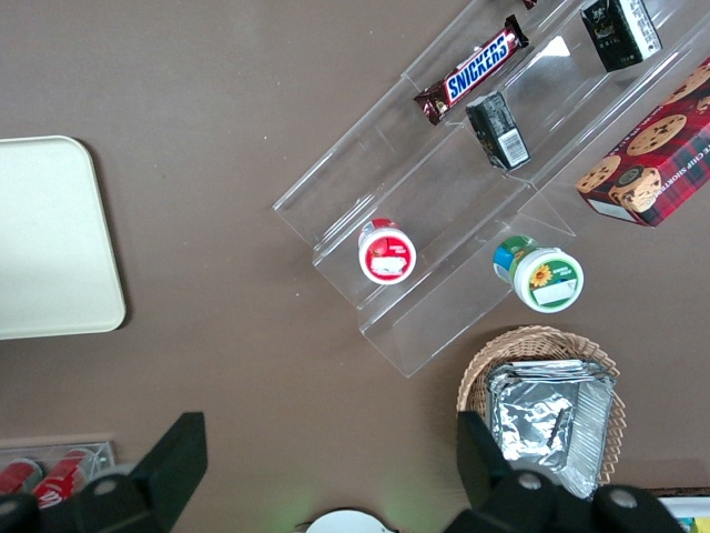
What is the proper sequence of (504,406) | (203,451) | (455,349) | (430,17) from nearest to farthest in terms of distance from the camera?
(203,451), (430,17), (504,406), (455,349)

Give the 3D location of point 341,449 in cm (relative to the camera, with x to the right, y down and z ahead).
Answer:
(-3.2, 28.5, 67.7)

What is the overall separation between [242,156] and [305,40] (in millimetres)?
155

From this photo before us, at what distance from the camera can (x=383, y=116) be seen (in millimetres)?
543

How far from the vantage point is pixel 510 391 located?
0.590 meters

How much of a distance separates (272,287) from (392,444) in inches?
12.11

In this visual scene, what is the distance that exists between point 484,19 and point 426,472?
2.092ft

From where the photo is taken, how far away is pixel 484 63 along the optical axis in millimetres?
447

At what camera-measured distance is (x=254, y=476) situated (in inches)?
26.92

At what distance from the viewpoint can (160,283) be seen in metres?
0.595

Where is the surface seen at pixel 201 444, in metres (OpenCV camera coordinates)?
(-0.050, 0.056, 0.137)

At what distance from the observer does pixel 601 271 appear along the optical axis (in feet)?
2.022

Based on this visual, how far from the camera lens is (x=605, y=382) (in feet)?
1.886

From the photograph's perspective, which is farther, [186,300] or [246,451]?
[246,451]

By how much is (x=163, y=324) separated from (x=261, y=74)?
357 millimetres

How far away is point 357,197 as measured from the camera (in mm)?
571

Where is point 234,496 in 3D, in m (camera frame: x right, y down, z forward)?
(-0.199, 0.366, 0.693)

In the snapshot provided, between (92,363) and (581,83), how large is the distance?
29.28 inches

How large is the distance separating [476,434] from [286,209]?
0.479 m

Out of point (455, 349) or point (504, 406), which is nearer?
point (504, 406)

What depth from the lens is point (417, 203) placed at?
57.9cm

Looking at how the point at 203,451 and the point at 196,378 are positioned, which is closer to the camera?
the point at 203,451

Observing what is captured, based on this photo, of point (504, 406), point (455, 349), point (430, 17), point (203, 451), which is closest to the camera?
point (203, 451)
